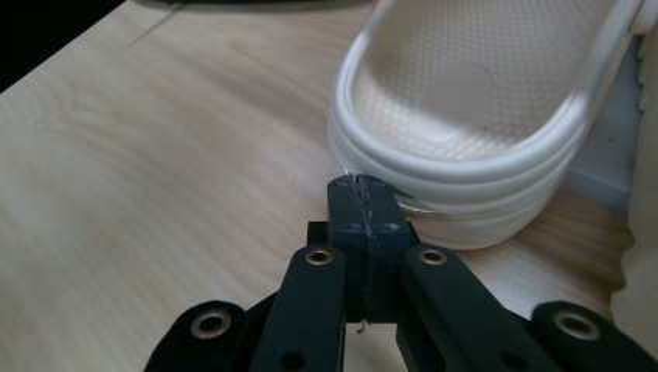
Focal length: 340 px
pixel (174,158) camera distance: 20 cm.
sensor-to-cream rubber slipper at (474,99) distance: 11 cm.
Distance (pixel (604,53), the cream rubber slipper at (474,99)): 4 cm.
viewer distance to pixel (134,120): 23 cm.
more remote of pixel (70,81) and pixel (604,53): Pixel (70,81).
pixel (568,191) vs pixel (452,148) closest: Pixel (452,148).
3D distance between pixel (70,81) and pixel (452,148): 30 cm.
